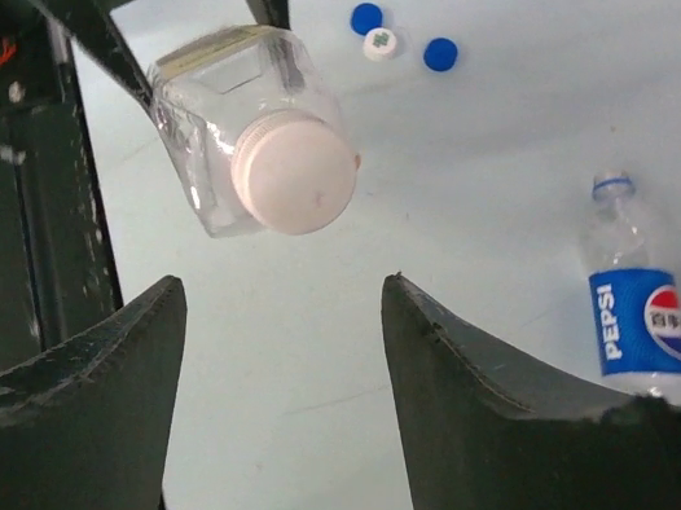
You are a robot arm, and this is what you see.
which closer to fingertip, the white cap at column 293, row 162 or the blue cap at column 365, row 20

It's the white cap that's closer.

fingers to the bottle at column 624, row 243 how far
Answer in cm.

Distance is 39 centimetres.

